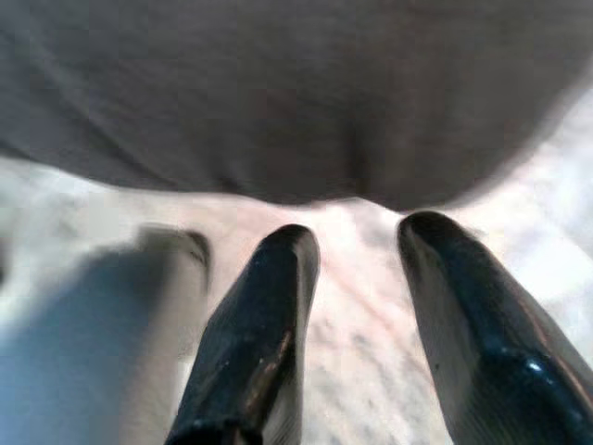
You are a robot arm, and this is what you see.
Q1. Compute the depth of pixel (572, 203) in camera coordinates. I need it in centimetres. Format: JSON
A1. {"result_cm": 78.2}

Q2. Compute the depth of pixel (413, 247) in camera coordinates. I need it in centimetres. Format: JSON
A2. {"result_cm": 8.3}

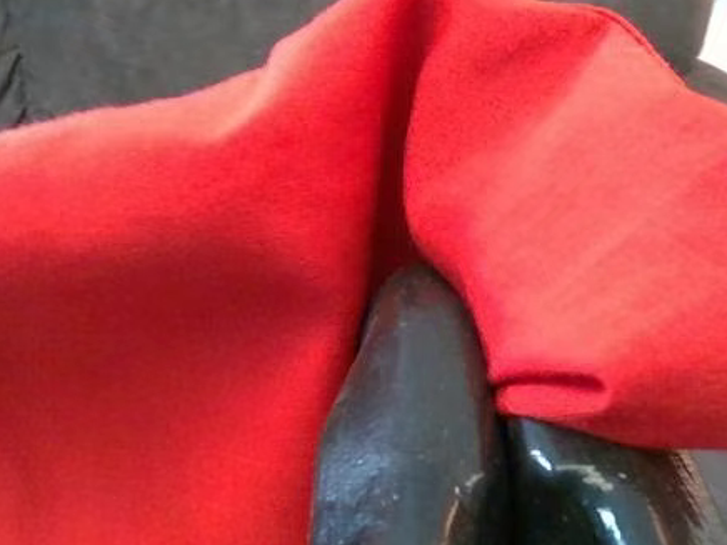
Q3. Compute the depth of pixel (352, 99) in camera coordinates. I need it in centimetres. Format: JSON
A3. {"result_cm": 7.9}

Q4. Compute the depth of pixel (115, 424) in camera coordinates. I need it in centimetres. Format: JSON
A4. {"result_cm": 8.8}

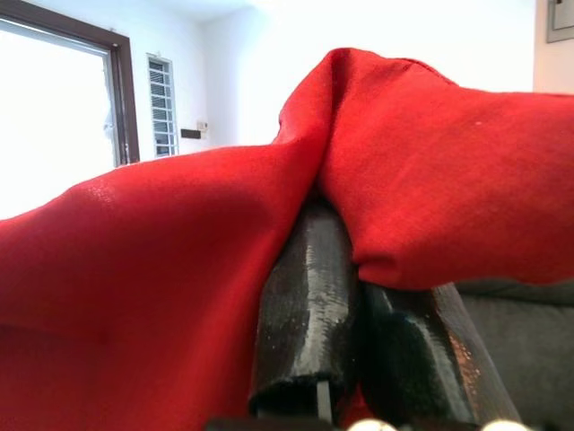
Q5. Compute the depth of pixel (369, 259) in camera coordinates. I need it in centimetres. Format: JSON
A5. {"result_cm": 5.9}

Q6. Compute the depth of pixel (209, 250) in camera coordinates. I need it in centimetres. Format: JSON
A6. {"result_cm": 7.0}

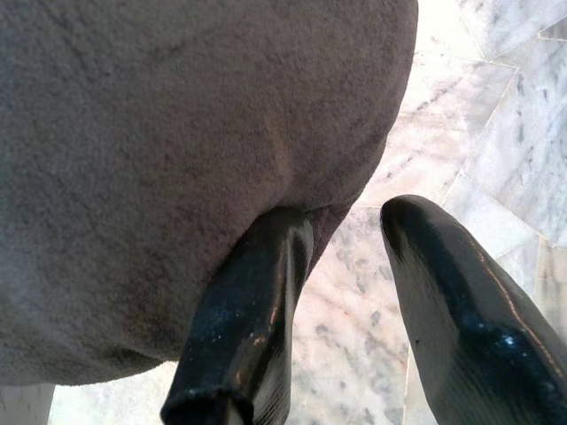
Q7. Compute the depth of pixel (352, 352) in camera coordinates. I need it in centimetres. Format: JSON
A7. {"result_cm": 68.1}

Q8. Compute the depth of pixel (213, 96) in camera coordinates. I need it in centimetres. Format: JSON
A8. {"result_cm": 6.2}

